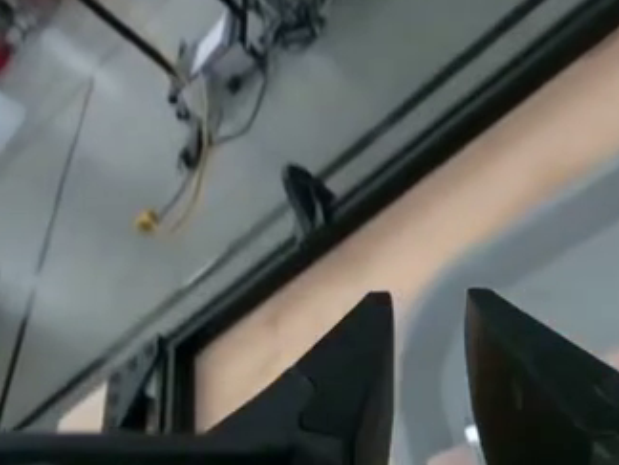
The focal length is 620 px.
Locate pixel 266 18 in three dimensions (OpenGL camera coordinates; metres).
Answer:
(-0.220, 1.128, -3.264)

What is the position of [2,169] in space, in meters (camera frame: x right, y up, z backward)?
(-2.619, 0.549, -5.609)

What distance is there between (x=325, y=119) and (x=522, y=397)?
2.378 meters

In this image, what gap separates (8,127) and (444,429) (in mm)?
5990

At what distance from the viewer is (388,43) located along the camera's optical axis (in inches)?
93.27

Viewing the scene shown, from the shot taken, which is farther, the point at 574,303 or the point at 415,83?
the point at 415,83

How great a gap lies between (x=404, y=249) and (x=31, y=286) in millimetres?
3739

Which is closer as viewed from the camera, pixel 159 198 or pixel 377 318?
pixel 377 318

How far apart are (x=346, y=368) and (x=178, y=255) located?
2.664 m

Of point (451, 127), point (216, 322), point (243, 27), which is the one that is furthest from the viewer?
point (243, 27)

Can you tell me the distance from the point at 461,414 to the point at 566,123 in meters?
0.177

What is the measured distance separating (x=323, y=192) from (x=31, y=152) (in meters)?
5.538

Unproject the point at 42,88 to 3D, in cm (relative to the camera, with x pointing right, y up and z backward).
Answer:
(-230.3, 125.4, -561.4)

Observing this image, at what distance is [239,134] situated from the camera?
288.7 centimetres

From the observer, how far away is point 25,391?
9.955 feet

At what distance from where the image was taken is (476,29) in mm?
2005

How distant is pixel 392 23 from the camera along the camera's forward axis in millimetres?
2439

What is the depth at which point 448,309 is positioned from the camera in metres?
0.322

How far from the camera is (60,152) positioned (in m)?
4.868

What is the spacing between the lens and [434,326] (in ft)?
1.050

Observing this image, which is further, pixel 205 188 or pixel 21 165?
pixel 21 165

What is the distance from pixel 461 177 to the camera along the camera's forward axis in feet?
1.266

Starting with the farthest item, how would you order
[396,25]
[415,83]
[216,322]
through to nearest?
1. [396,25]
2. [415,83]
3. [216,322]
